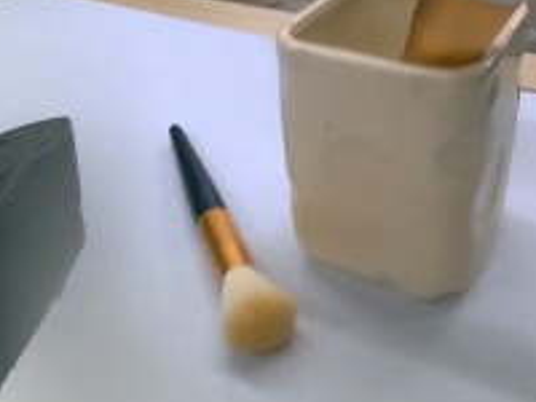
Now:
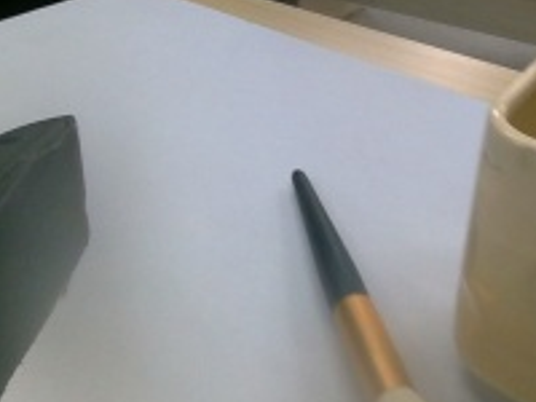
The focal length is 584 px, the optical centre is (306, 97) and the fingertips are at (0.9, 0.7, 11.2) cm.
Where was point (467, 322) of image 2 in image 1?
[298, 214]
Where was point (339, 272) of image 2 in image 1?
[202, 195]
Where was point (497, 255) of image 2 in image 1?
[298, 145]
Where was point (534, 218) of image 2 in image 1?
[317, 107]
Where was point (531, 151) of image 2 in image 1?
[304, 53]
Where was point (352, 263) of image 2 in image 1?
[214, 189]
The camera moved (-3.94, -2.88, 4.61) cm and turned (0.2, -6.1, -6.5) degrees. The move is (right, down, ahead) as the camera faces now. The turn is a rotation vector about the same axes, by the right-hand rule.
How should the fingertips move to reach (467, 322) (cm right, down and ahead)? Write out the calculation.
Match in image 1: (298, 214)
Lens distortion: small
Corrected for the turn = (298, 214) rotated by (-0.2, 6.1, 6.5) degrees = (347, 218)
Shift in x = 347 - 467 = -120 px
Pixels from centre = 347 - 306 = 41 px
Depth = (focal length * move right - pixels from centre * move ahead) / shift = (584 * (-3.94) - 41 * 4.61) / (-120) = (-2300.96 - 189.01) / (-120) = -2489.97 / (-120) = 20.7 cm
Right of the camera = (x - centre x) * depth / focal length = (467 - 306) * 20.7 / 584 = 5.7 cm
Down from the camera = (y - centre y) * depth / focal length = (322 - 97) * 20.7 / 584 = 8.0 cm
Offset = (right, down, depth) - fingertips = (5.7, 8.0, 20.7) - (0.9, 0.7, 11.2) = (4.8, 7.3, 9.5) cm
Between the fingers? no
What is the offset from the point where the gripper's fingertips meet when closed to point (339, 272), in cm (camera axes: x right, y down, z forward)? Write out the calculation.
Match in image 1: (202, 195)
Lens distortion: small
Corrected for the turn = (202, 195) rotated by (-0.2, 6.1, 6.5) degrees = (255, 187)
Shift in y = 187 - 272 = -85 px
Pixels from centre = 187 - 97 = 90 px
Depth = (focal length * move down - pixels from centre * move ahead) / shift = (584 * (-2.88) - 90 * 4.61) / (-85) = (-1681.92 - 414.9) / (-85) = -2096.82 / (-85) = 24.7 cm
Right of the camera = (x - centre x) * depth / focal length = (339 - 306) * 24.7 / 584 = 1.4 cm
Down from the camera = (y - centre y) * depth / focal length = (272 - 97) * 24.7 / 584 = 7.4 cm
Offset = (right, down, depth) - fingertips = (1.4, 7.4, 24.7) - (0.9, 0.7, 11.2) = (0.5, 6.7, 13.5) cm
Between the fingers? no
